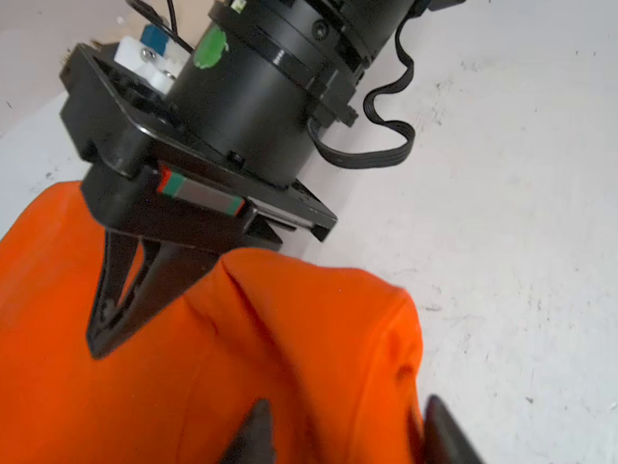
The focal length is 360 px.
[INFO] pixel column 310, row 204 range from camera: 6.2 inches.
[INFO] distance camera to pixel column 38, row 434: 7.0 inches.
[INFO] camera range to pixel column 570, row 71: 10.8 inches.
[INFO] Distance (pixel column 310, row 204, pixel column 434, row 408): 3.6 inches.
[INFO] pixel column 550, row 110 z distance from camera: 10.1 inches.
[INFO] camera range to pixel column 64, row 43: 18.9 inches.
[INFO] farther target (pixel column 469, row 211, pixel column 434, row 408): Pixel column 469, row 211.
